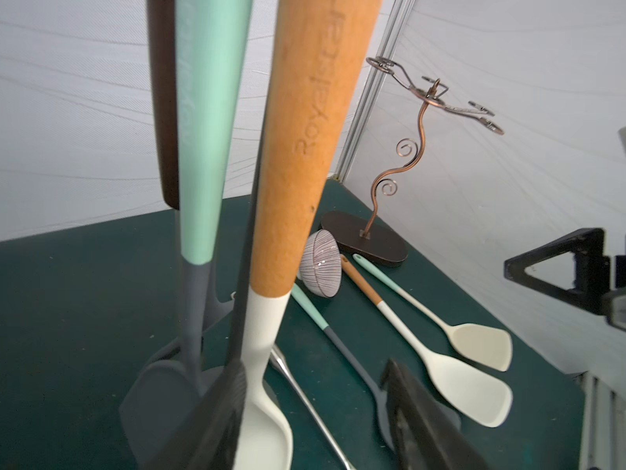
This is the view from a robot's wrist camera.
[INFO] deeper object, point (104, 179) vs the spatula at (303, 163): Point (104, 179)
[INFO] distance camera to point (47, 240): 405 millimetres
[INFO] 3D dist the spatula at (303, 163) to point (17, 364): 420 millimetres
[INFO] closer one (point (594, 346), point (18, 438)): Point (18, 438)
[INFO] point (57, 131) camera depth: 357 millimetres
